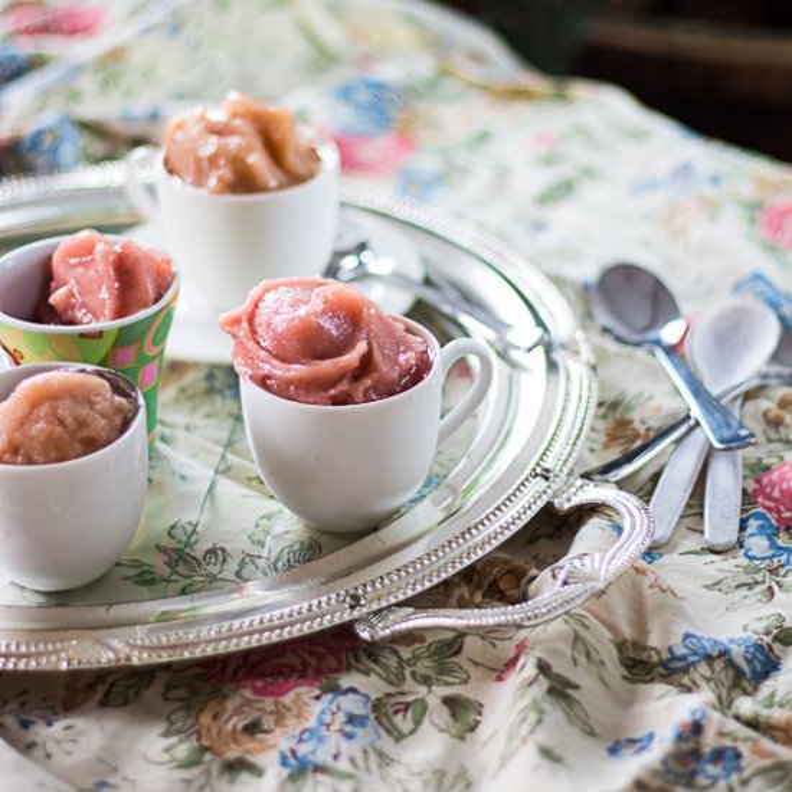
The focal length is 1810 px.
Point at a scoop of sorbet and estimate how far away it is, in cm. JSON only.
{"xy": [323, 343], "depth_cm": 57.3}
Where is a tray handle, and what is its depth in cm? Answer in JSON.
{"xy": [565, 573], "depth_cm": 56.2}
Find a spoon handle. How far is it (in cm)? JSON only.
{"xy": [723, 497], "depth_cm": 62.8}
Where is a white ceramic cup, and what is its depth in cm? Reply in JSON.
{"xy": [359, 441], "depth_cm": 56.9}
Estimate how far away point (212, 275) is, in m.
0.72
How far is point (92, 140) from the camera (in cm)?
89.9
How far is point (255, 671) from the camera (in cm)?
55.5
